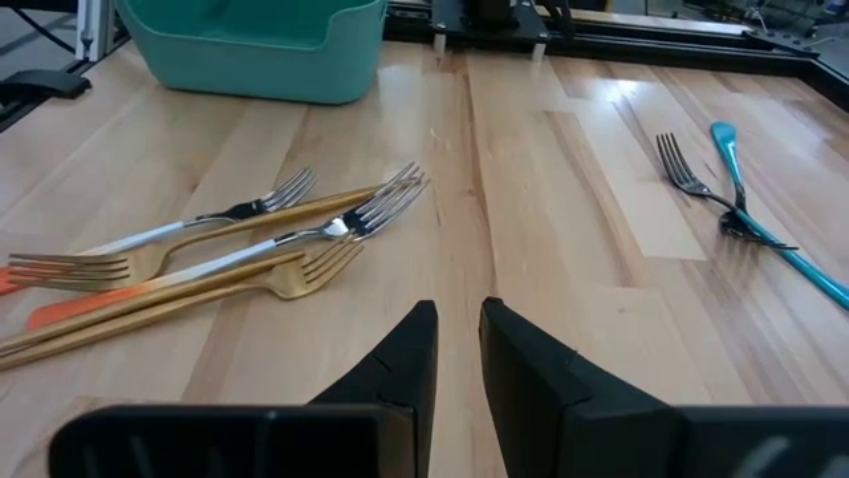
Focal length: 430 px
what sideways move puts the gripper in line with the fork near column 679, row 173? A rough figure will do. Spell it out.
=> Right by eighteen centimetres.
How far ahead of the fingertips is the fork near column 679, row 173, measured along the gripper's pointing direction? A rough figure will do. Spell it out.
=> Twenty-three centimetres.
